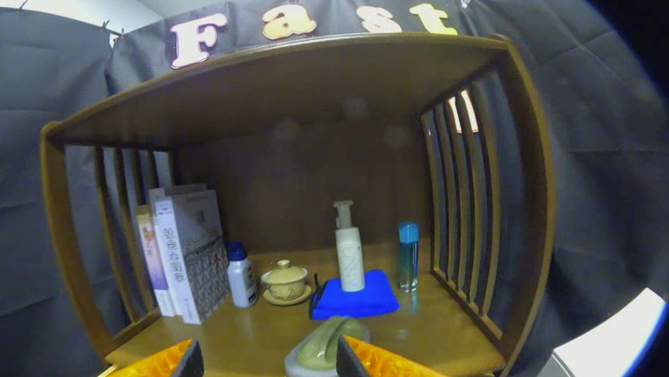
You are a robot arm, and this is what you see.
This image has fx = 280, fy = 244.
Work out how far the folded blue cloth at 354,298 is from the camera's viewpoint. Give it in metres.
It's roughly 0.441 metres from the lens.
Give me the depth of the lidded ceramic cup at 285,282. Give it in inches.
Around 17.5 inches.
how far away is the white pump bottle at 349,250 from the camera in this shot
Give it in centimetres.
Roughly 48.8 centimetres from the viewpoint.
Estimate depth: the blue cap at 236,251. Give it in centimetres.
45.5 centimetres or so.
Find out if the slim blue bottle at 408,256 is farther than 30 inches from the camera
nope
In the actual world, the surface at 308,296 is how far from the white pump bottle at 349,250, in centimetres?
Looks like 12.0 centimetres.
